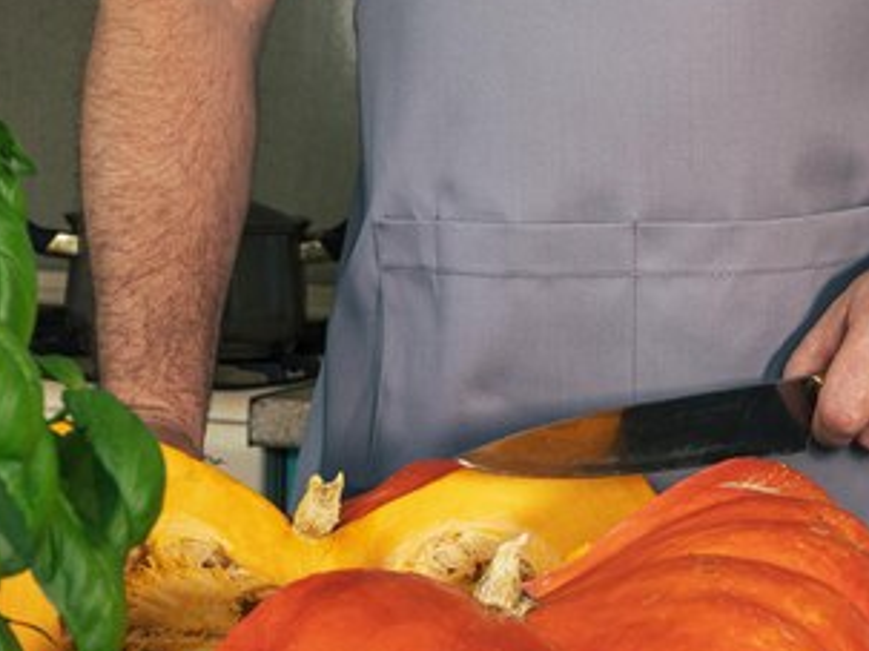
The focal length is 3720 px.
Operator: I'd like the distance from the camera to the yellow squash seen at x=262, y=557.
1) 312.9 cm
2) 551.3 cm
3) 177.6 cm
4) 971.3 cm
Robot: 3)
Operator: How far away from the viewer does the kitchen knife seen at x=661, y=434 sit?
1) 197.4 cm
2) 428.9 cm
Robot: 1)
